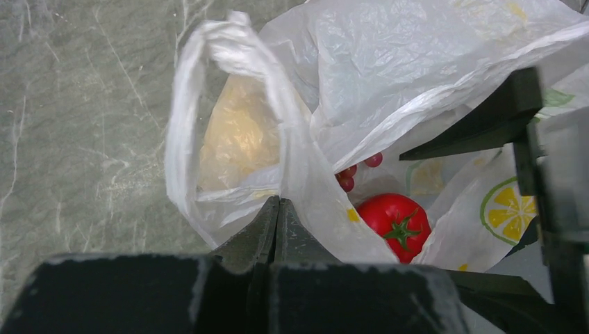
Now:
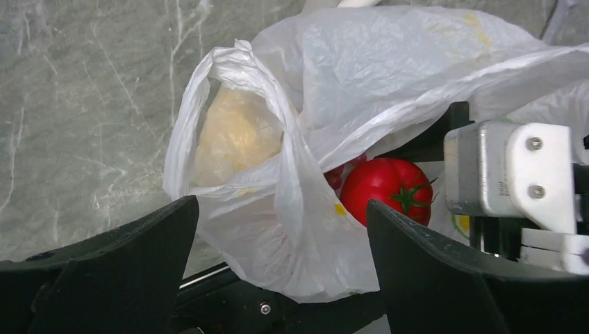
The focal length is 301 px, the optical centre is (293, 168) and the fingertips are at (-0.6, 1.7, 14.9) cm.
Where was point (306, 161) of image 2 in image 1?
[313, 161]
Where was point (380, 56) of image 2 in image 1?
[402, 39]
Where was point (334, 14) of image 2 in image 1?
out of view
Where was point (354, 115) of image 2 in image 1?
[377, 106]
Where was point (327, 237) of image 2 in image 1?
[337, 245]
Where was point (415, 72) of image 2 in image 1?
[442, 54]
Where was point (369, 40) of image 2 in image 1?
[388, 23]
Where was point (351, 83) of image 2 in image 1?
[371, 71]
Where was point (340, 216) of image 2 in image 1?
[353, 223]
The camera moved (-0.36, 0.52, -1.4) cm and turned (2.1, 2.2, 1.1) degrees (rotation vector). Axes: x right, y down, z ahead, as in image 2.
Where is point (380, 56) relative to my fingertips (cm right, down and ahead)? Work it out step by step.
Same point in image 1: (402, 39)
Lens distortion: small
Without the rotation = (402, 39) rotated by (-2.1, -2.2, -1.1) degrees = (385, 52)
Parallax in x = 385 - 380 = 5 px, too small to triangulate
Depth: about 21.1 cm
Right of the camera = (x - centre x) * depth / focal length = (380 - 293) * 21.1 / 301 = 6.1 cm
Down from the camera = (y - centre y) * depth / focal length = (56 - 168) * 21.1 / 301 = -7.9 cm
From the fingertips = (right, down, depth) - fingertips = (6.1, -7.9, 21.1) - (-0.6, 1.7, 14.9) = (6.7, -9.6, 6.2) cm
Between the fingers? no
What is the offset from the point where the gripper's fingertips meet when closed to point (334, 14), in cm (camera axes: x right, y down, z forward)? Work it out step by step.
Same point in image 1: out of view, so can't triangulate
Depth: about 22.0 cm
Right of the camera = (x - centre x) * depth / focal length = (334 - 293) * 22.0 / 301 = 3.0 cm
Down from the camera = (y - centre y) * depth / focal length = (14 - 168) * 22.0 / 301 = -11.3 cm
From the fingertips = (right, down, depth) - fingertips = (3.0, -11.3, 22.0) - (-0.6, 1.7, 14.9) = (3.6, -13.0, 7.1) cm
Between the fingers? no
